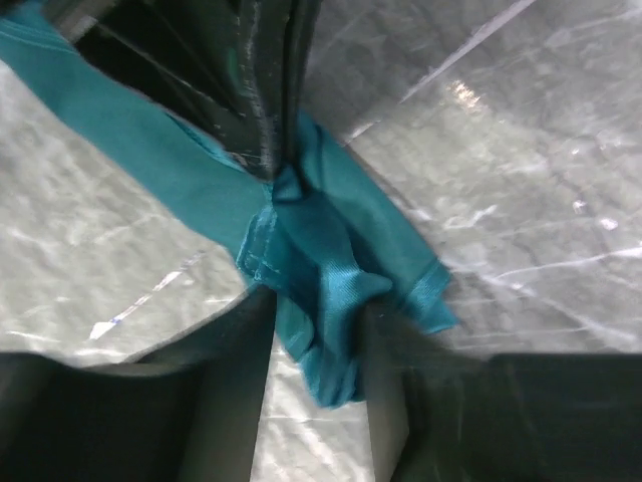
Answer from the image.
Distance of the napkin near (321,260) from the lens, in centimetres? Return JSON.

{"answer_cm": 14.1}

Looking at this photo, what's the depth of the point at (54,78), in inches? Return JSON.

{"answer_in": 6.7}

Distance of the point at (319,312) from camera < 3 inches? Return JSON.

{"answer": false}

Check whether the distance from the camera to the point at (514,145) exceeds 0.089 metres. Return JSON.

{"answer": true}

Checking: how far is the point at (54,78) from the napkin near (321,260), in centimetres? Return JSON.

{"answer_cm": 14.4}

